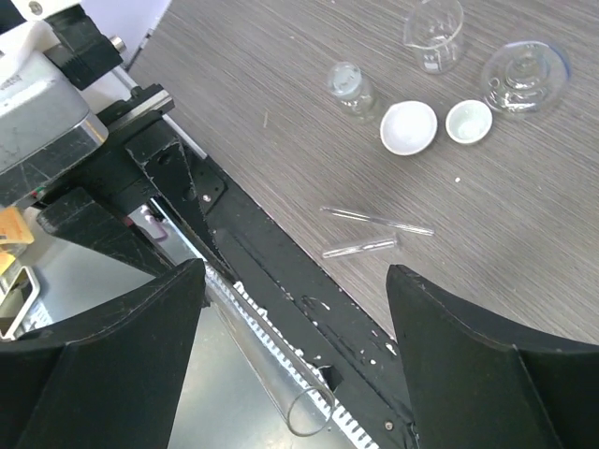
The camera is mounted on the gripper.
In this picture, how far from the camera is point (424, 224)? Somewhere near 43.2 cm.
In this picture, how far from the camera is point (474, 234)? Somewhere near 40.8 cm.
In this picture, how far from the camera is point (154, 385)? Somewhere near 9.7 cm.
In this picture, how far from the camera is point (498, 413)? Somewhere near 6.5 cm.
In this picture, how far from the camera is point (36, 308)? Somewhere near 73.7 cm.
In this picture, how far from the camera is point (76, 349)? Somewhere near 6.3 cm.
